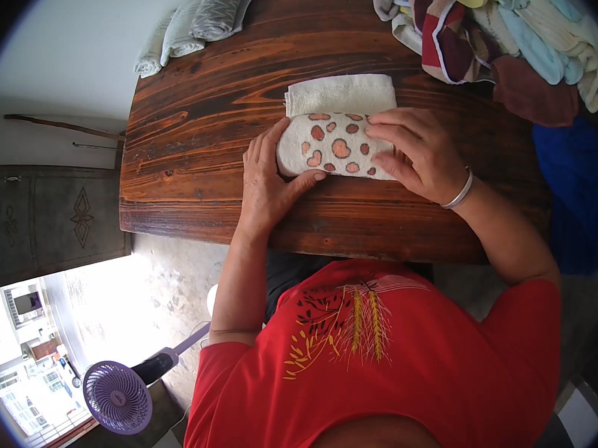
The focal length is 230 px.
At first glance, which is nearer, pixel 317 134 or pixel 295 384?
pixel 295 384

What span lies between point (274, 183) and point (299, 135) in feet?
0.224

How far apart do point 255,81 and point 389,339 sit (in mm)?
424

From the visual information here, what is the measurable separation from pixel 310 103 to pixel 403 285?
282mm

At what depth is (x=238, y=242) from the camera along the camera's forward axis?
1.032ft

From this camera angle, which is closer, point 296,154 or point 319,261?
point 296,154

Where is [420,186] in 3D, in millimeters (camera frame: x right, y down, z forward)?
(134, -42, 228)

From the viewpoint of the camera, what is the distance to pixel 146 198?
424 mm

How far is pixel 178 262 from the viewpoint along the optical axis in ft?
4.620

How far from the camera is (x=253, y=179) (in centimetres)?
28.6

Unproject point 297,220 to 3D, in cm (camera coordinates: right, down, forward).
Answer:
(-0.2, -0.5, 33.7)

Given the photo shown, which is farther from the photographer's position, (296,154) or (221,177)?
(221,177)

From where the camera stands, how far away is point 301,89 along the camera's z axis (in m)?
0.309

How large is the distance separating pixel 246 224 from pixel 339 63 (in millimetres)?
291

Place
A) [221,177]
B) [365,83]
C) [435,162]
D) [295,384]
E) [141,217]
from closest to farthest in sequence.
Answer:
[295,384]
[435,162]
[365,83]
[221,177]
[141,217]

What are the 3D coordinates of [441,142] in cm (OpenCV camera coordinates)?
(15.2, -9.0, 20.1)

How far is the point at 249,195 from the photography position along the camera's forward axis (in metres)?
0.295

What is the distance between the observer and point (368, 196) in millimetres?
306

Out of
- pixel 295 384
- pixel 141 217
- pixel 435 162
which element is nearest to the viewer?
pixel 295 384

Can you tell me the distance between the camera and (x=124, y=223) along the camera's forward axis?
1.523 feet

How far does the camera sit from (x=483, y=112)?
9.51 inches

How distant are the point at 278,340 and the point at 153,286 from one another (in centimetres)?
183.7

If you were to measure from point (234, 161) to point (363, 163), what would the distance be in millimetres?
207
